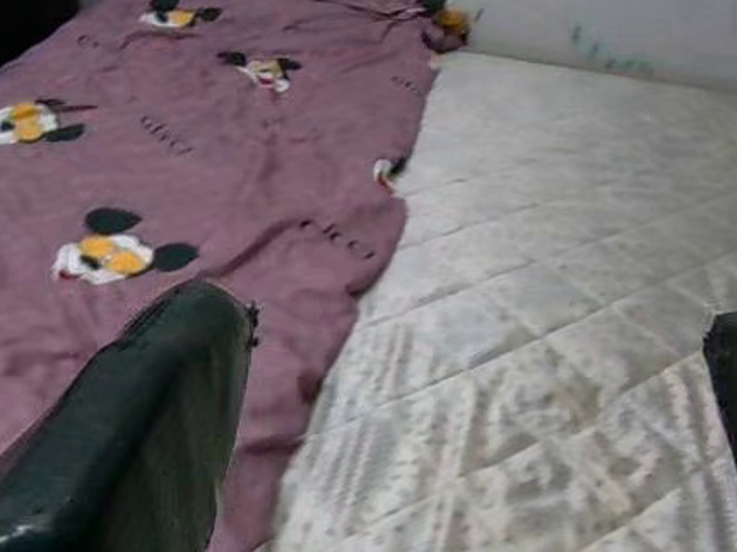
The distance between the lens and the point at (652,127) is one hundred ten centimetres.
The distance between the lens and the point at (165,392) is seven centimetres.
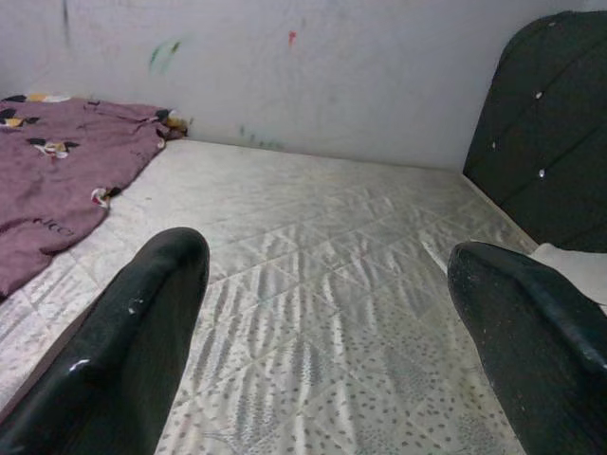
The distance between the lens and the point at (206,331) is sixty centimetres.
The distance between the lens and the point at (577,212) is ninety-one centimetres.
